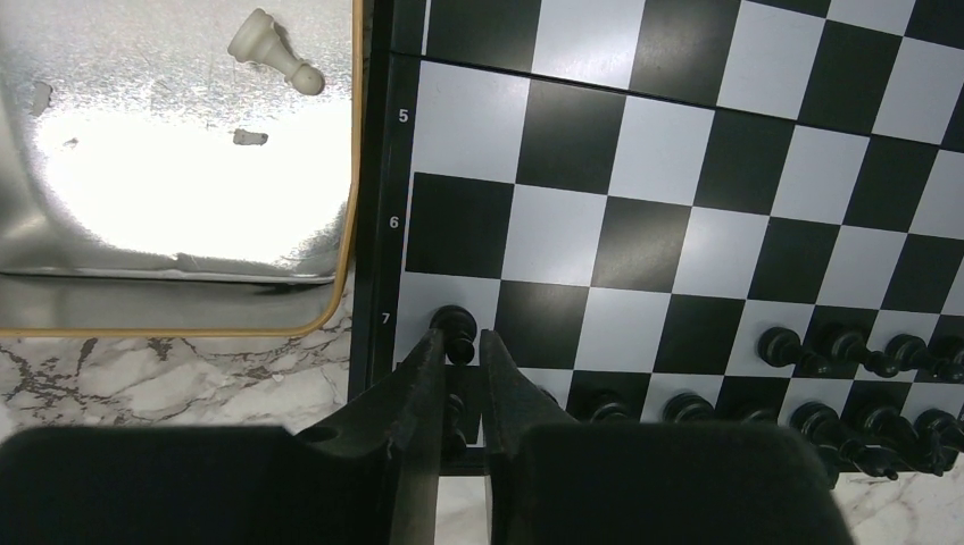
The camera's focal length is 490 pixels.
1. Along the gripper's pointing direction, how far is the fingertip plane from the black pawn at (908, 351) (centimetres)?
2.2 cm
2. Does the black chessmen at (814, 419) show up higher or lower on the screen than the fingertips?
lower
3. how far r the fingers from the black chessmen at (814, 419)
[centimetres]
15.4 cm
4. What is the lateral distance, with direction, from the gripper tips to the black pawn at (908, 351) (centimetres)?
17.9 cm right
